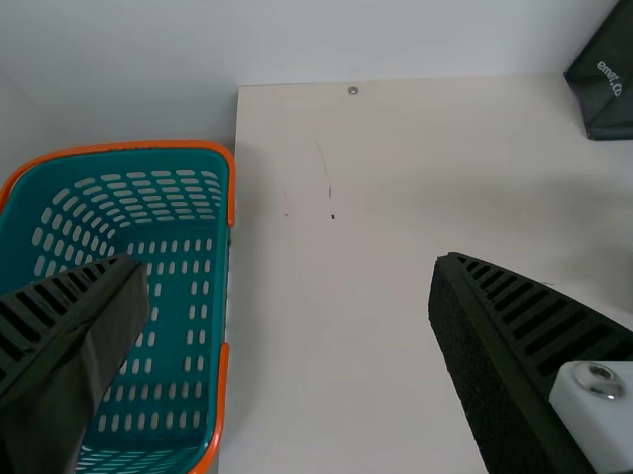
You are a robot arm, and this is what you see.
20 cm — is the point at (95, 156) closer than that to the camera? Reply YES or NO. NO
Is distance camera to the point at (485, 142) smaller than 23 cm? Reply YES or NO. NO
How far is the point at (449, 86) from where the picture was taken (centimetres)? 57 cm
